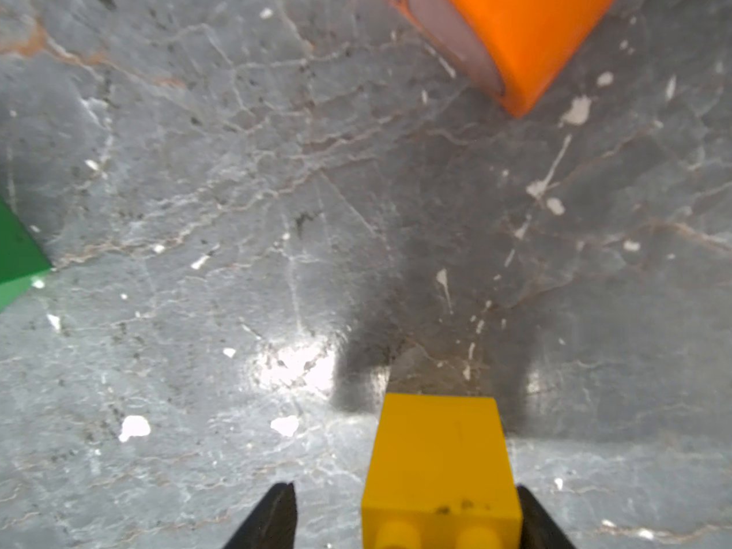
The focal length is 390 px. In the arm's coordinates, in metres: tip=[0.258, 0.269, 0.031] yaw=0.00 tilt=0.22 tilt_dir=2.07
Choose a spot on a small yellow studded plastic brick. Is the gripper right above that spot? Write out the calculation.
Small yellow studded plastic brick: pixel (437, 474)
Where the gripper would land: (406, 503)
Error right in the picture ≈ 0.007 m
Error up in the picture ≈ 0.013 m
Picture right, in the arm's axes = (cos(yaw), sin(yaw)) = (cos(0.00), sin(0.00)) = (1.000, 0.000)
Picture up, in the arm's axes = (-sin(yaw), cos(yaw)) = (0.000, 1.000)
Move = error right × picture right + error up × picture up = 0.007 × (1.000, 0.000) + 0.013 × (0.000, 1.000) = (0.007, 0.013) m
Goal = tip + move = (0.258, 0.269) + (0.007, 0.013) = (0.265, 0.282) m
Distance to move = √(0.007² + 0.013²) = 0.015 m
Lined up (within 0.02 m)? 0.015 < 0.02, so yes
